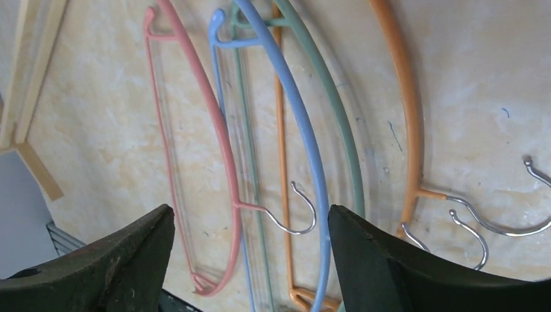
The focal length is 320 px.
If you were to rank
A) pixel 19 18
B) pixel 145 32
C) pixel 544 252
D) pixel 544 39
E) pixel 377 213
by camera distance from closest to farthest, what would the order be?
pixel 544 39, pixel 544 252, pixel 377 213, pixel 145 32, pixel 19 18

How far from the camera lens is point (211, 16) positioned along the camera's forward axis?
283 millimetres

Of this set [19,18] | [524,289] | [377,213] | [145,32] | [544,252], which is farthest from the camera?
[19,18]

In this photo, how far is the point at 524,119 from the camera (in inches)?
7.67

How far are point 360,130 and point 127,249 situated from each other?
19.7cm

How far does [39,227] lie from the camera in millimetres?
745

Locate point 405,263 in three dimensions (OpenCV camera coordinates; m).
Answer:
(0.033, 0.027, 0.082)

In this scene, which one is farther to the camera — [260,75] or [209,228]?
[209,228]

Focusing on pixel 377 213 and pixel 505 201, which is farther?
pixel 377 213

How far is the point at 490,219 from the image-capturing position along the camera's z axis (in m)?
0.225

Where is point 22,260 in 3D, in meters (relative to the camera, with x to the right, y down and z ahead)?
(-0.598, 0.247, 0.722)

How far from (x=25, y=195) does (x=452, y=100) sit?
855 millimetres

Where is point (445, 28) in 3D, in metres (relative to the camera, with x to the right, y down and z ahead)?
(0.102, -0.076, 0.198)

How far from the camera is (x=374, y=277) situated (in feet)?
0.306

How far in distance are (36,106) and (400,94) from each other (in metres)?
0.588

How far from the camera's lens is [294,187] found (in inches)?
11.91

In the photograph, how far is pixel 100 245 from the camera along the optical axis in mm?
93

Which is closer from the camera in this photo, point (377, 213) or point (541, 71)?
point (541, 71)

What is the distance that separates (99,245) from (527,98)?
0.228 meters

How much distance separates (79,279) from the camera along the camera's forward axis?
0.067 metres

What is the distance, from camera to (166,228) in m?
0.132

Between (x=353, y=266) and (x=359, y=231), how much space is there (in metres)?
0.014

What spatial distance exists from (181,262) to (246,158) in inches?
9.59
